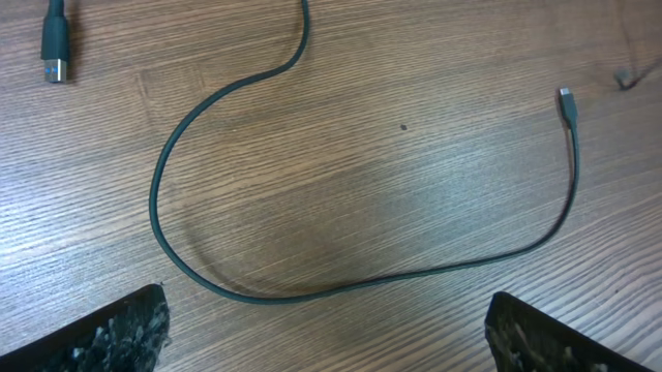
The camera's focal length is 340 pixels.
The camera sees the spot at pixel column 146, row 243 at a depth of 20.9 cm.
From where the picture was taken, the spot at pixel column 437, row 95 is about 28.4 cm away.
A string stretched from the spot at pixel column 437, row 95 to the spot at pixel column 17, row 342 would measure 32.7 cm.
